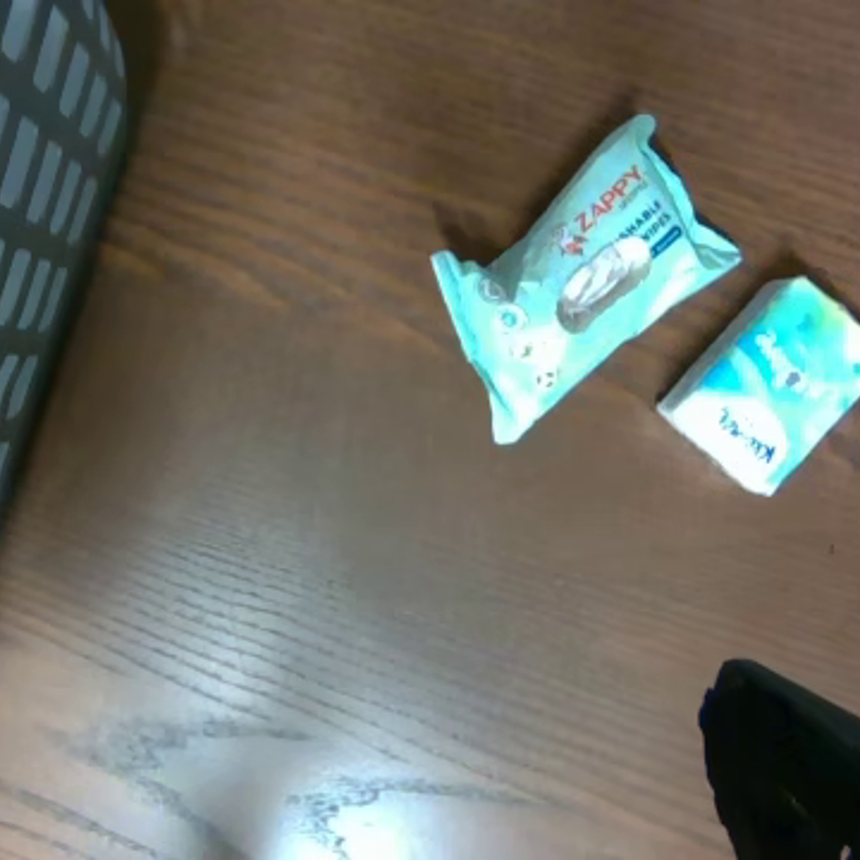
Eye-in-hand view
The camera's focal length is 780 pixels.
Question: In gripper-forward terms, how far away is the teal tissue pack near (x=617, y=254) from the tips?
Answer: 22.5 cm

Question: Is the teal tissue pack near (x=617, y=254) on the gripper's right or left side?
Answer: right

